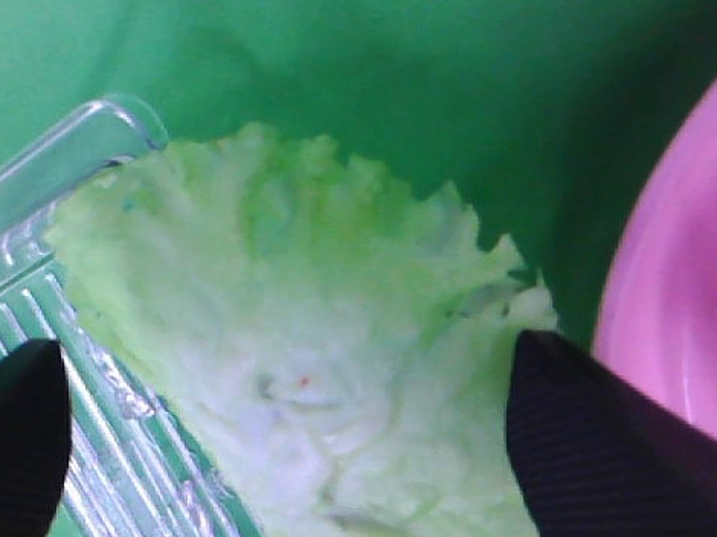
Q: Tell me how much farther the gripper must advance to line up with the lettuce @ (258,255). Use cm. Tell me briefly.
A: The approach-axis offset between the TCP and the lettuce @ (258,255) is 1.6 cm.
Q: Tell me the sideways distance I'd have to cover to line up with the lettuce @ (258,255). Use cm. Tell me briefly.
A: Laterally, the lettuce @ (258,255) lies away from the gripper tips by 0.4 cm to the left.
